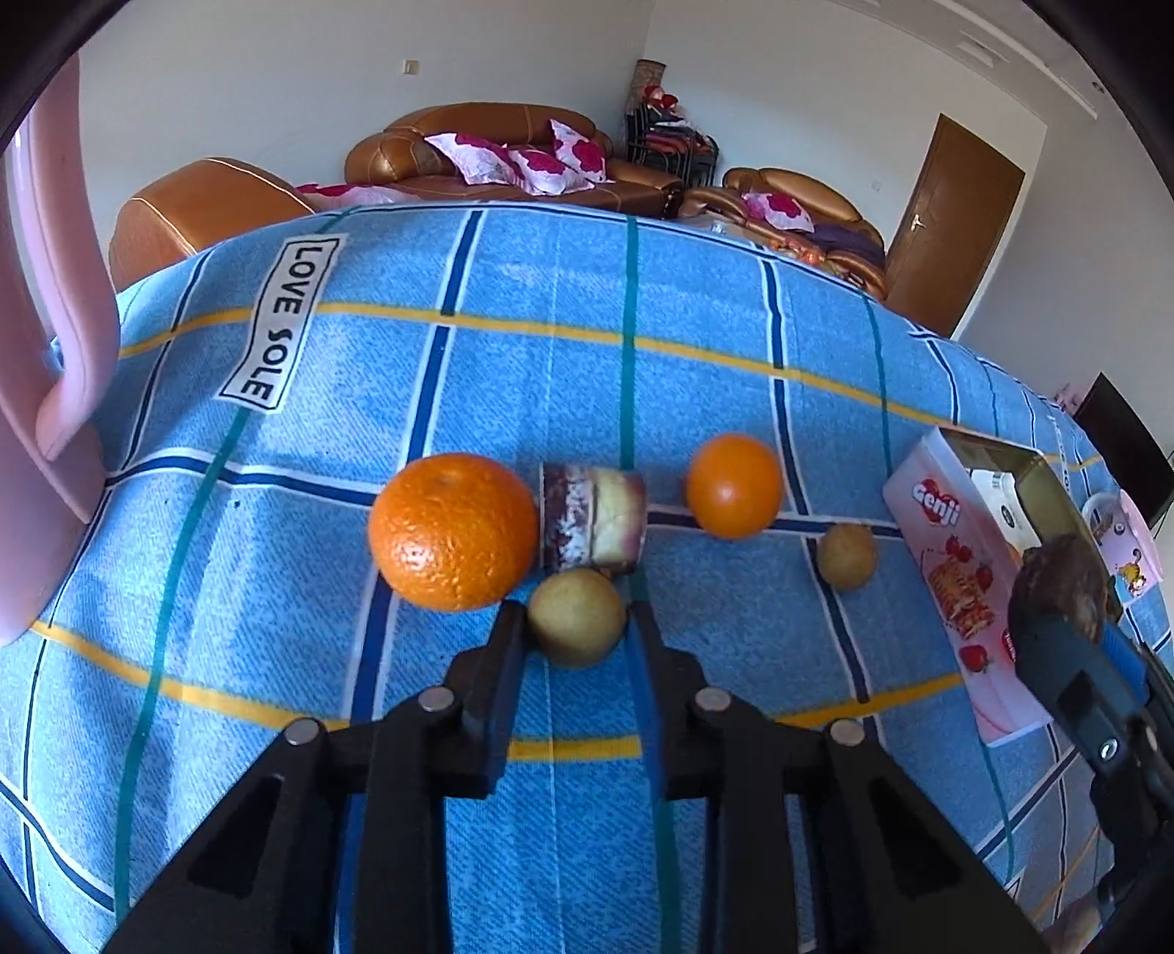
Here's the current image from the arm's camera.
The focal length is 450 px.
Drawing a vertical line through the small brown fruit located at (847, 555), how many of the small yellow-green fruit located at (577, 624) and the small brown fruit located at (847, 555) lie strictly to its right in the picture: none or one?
none
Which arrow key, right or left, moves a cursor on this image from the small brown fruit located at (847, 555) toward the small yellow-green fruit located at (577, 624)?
left
